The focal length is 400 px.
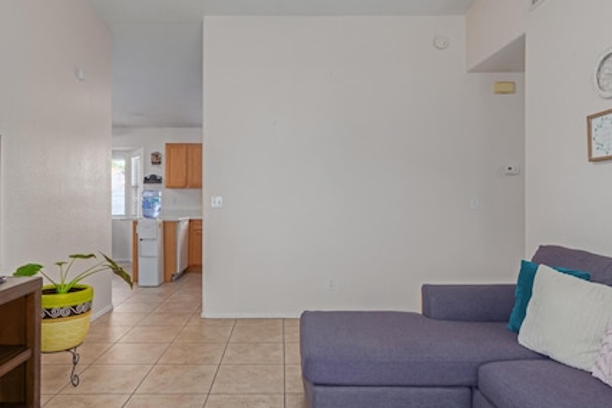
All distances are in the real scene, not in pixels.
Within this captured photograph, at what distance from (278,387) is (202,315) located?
1619 mm

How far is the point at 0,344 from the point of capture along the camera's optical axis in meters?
1.91

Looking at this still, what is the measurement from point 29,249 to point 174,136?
17.1ft

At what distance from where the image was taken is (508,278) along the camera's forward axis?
395 cm

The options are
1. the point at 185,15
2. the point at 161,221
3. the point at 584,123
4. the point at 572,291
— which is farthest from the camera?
the point at 161,221

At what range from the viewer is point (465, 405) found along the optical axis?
5.95 ft

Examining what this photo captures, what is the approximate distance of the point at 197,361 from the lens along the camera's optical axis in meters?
2.79

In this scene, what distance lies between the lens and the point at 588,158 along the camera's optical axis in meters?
2.42

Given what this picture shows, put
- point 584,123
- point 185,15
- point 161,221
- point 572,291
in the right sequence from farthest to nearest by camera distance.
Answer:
point 161,221, point 185,15, point 584,123, point 572,291

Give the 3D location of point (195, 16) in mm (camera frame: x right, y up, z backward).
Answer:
(-1064, 1799, -3742)

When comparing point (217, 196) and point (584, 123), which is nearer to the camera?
point (584, 123)

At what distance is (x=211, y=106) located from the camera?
3730 millimetres

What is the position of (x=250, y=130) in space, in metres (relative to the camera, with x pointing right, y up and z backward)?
(-0.54, 0.70, -3.78)

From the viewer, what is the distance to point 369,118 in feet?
12.7

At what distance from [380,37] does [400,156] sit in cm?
115

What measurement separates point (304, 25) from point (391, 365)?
10.4 feet

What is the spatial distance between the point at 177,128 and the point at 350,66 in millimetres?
4718

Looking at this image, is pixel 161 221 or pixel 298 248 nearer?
pixel 298 248

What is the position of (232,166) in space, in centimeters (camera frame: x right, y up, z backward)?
(-70, 36, -377)

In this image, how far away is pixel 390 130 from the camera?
389 cm

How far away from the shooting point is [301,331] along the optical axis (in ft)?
7.03

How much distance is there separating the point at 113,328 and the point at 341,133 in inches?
107

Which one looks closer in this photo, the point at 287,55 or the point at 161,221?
the point at 287,55
